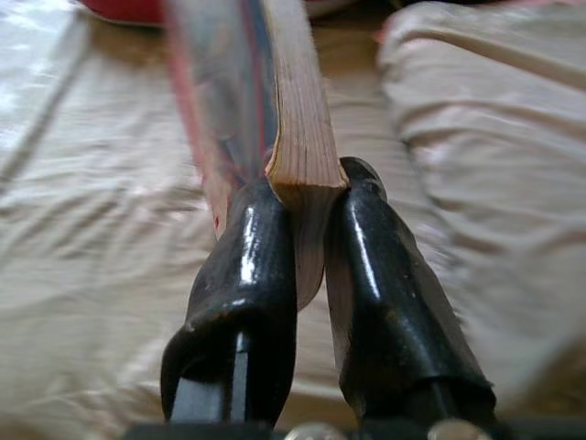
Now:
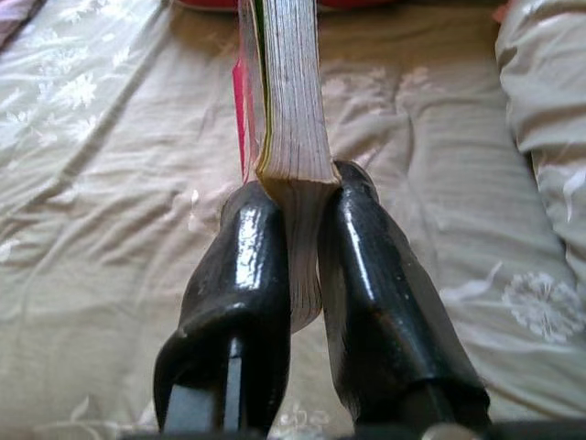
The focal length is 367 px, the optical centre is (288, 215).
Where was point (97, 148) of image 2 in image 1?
[29, 155]
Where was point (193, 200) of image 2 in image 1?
[139, 195]
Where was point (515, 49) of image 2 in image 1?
[390, 63]
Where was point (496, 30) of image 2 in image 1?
[375, 49]
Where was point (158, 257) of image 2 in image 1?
[113, 246]
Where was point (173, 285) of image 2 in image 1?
[131, 269]
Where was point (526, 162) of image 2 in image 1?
[406, 148]
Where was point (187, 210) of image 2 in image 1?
[135, 204]
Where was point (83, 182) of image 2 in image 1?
[20, 187]
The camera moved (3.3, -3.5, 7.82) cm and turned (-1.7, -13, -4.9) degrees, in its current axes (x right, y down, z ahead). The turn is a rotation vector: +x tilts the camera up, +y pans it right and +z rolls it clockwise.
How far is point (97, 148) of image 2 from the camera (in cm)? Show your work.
In image 1: (29, 155)
Lens distortion: small
Without the rotation = (29, 155) rotated by (1.7, 13, 4.9) degrees = (143, 135)
Shift in x = 143 - 97 = 46 px
Pixels from centre = 143 - 288 = -145 px
Depth = (focal length * move right - pixels from centre * move ahead) / shift = (367 * 3.3 - (-145) * 7.82) / 46 = (1211.1 - (-1133.9)) / 46 = 2345 / 46 = 51.0 cm
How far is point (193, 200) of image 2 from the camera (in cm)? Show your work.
In image 1: (139, 195)
Lens distortion: small
Without the rotation = (139, 195) rotated by (1.7, 13, 4.9) degrees = (231, 177)
Shift in x = 231 - 193 = 38 px
Pixels from centre = 231 - 288 = -57 px
Depth = (focal length * move right - pixels from centre * move ahead) / shift = (367 * 3.3 - (-57) * 7.82) / 38 = (1211.1 - (-445.74)) / 38 = 1656.84 / 38 = 43.6 cm
